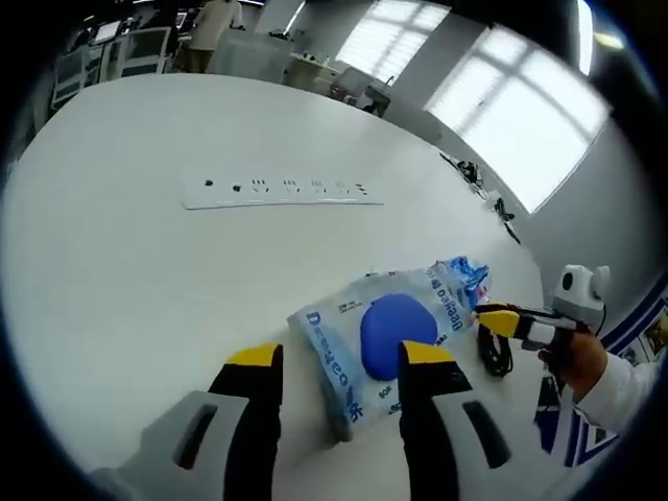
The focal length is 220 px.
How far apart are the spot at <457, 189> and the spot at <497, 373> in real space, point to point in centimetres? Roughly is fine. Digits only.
73
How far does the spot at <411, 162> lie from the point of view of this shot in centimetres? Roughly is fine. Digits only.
64
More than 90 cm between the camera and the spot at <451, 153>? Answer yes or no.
yes
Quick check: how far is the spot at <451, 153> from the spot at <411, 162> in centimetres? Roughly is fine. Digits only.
192
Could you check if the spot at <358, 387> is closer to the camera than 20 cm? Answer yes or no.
yes
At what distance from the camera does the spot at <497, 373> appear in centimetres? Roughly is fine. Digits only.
23
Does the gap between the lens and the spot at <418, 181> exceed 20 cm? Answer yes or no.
yes
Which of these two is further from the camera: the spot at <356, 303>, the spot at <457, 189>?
spot at <457, 189>
